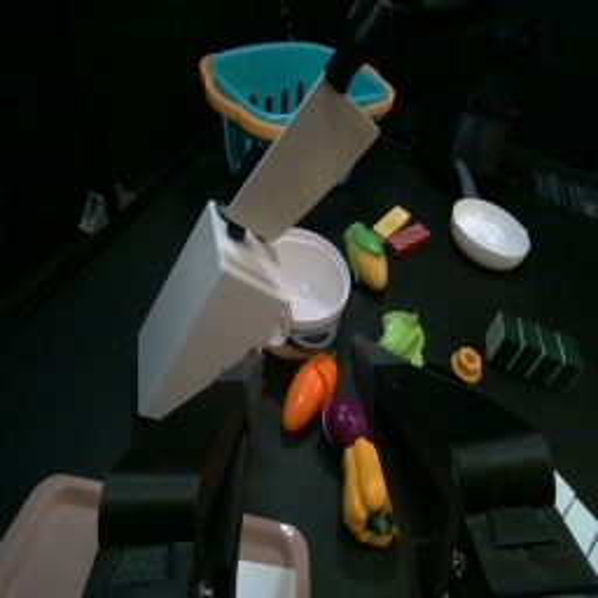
Question: checking depth order, the surface at (178, 360) or the surface at (494, 477) nearer the camera?
Answer: The surface at (494, 477).

Question: Is the surface at (129, 533) nearer to the point the photo was taken from than the surface at (94, 494)?
Answer: Yes.

Question: what depth is the surface at (143, 529) at
Answer: ~60 mm.

Question: distance from the surface at (134, 407) to the surface at (494, 477)?
Answer: ~386 mm.

